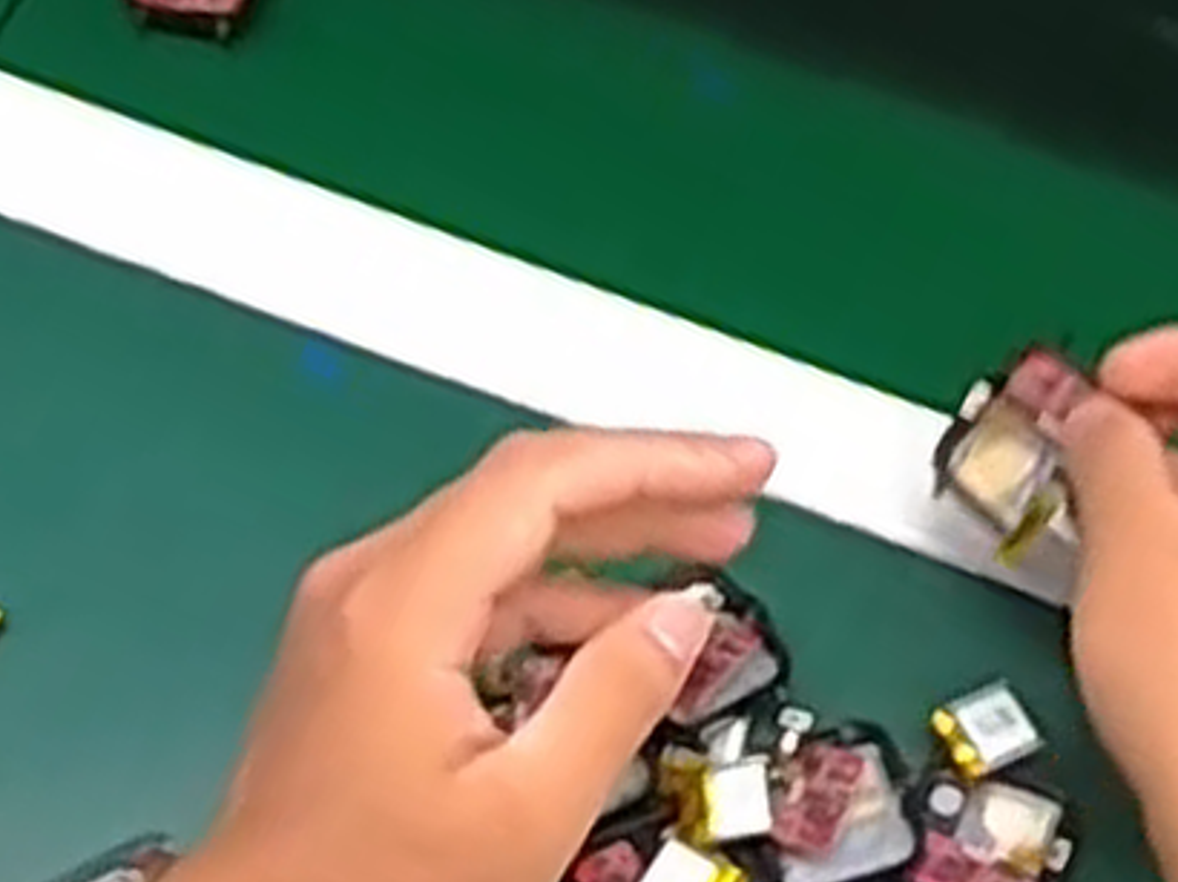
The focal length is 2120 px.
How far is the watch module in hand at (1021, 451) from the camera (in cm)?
49.8
